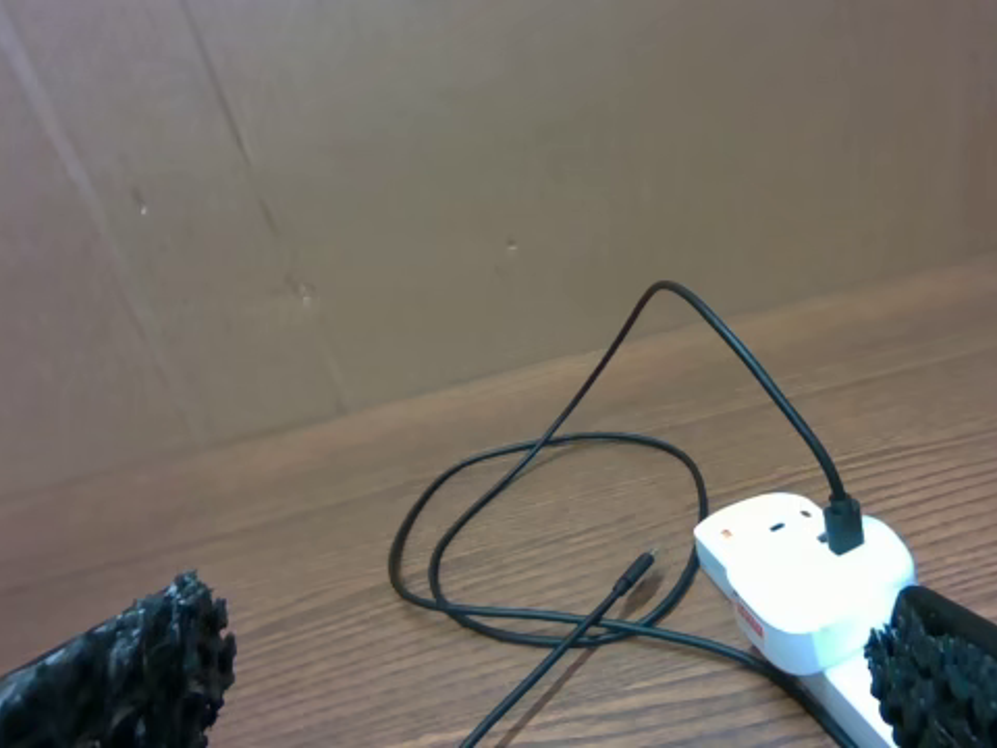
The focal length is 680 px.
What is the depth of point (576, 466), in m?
0.470
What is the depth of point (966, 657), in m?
0.077
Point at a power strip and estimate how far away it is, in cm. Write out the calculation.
Location: (811, 595)
Opposite edges: (769, 662), (891, 531)
Size in the image = sqrt((891 - 769)**2 + (662 - 531)**2) = 179 px
Actual size ~ 7.2 cm
Distance = focal length * actual size / size in the image = 680 * 7.2 / 179 = 27.4 cm
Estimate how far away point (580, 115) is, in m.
0.565
